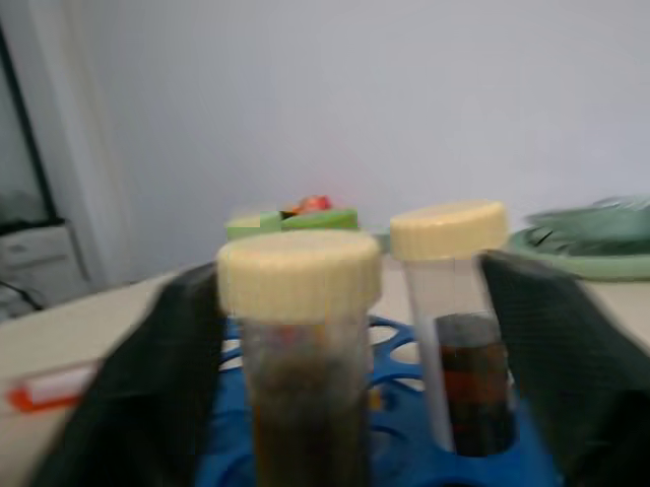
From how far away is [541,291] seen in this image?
2.86 inches

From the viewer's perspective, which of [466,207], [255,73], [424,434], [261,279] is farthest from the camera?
[255,73]

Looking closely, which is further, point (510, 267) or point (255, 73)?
point (255, 73)

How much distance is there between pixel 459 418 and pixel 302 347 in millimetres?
70

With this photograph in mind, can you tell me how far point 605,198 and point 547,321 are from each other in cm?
53.7

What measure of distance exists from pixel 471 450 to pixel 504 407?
1.6cm

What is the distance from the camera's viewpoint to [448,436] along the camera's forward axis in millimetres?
123

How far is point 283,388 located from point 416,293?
5.5 cm

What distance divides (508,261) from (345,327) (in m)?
0.04

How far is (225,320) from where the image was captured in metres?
0.09

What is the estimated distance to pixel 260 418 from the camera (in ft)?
0.28

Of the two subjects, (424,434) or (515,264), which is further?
(424,434)

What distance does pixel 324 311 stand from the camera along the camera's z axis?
0.07m

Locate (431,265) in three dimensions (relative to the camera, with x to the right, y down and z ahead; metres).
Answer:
(0.032, 0.006, 0.113)

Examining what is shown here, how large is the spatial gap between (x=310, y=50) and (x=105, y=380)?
2.618 ft

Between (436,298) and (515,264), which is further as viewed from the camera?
(436,298)

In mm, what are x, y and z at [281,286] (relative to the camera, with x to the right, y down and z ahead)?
(-7, 8, 72)

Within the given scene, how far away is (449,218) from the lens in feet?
0.35

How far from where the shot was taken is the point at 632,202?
357 millimetres

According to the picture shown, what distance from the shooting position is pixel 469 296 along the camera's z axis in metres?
0.11

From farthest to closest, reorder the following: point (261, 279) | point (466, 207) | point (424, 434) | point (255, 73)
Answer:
point (255, 73) → point (424, 434) → point (466, 207) → point (261, 279)

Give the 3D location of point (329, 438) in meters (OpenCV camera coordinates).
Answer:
(0.002, 0.041, 0.083)

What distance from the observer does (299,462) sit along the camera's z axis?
8.4 cm
